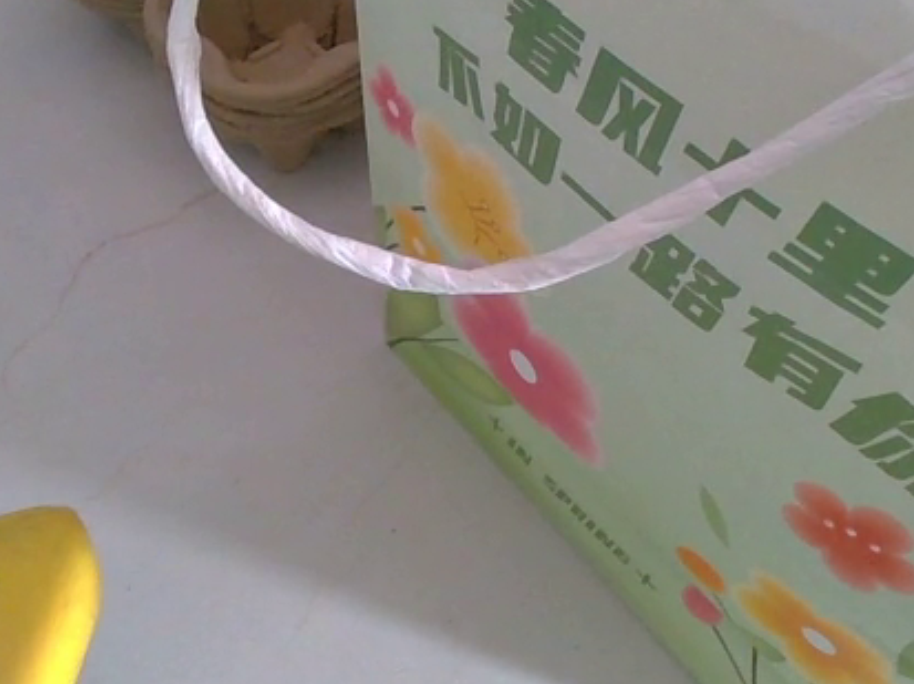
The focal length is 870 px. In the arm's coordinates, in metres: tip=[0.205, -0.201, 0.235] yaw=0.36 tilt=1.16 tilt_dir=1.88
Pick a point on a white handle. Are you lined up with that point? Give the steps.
White handle: at (233, 178)
Spot straight below the gripper: below the image
Gap right in the image: about -0.039 m
Gap up in the image: about 0.046 m
Image right, in the arm's axes = (cos(yaw), sin(yaw)) = (cos(0.36), sin(0.36)) = (0.936, 0.352)
Image up, in the arm's axes = (-sin(yaw), cos(yaw)) = (-0.352, 0.936)
Move = gap right * image right + gap up * image up = -0.039 * (0.936, 0.352) + 0.046 * (-0.352, 0.936) = (-0.053, 0.029) m
Target = tip + move = (0.205, -0.201) + (-0.053, 0.029) = (0.152, -0.172) m
Distance to move = sqrt((-0.053)^2 + 0.029^2) = 0.060 m
Lined up (within 0.02 m)? 0.060 >= 0.02, so no
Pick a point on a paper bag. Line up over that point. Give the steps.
Paper bag: at (755, 251)
Spot straight below the gripper: below the image
Gap right in the image: about 0.041 m
Gap up in the image: about 0.058 m
Image right, in the arm's axes = (cos(yaw), sin(yaw)) = (cos(0.36), sin(0.36)) = (0.936, 0.352)
Image up, in the arm's axes = (-sin(yaw), cos(yaw)) = (-0.352, 0.936)
Move = gap right * image right + gap up * image up = 0.041 * (0.936, 0.352) + 0.058 * (-0.352, 0.936) = (0.018, 0.069) m
Target = tip + move = (0.205, -0.201) + (0.018, 0.069) = (0.223, -0.132) m
Distance to move = sqrt(0.018^2 + 0.069^2) = 0.071 m
Lined up before the move (within 0.02 m)? 0.071 >= 0.02, so no
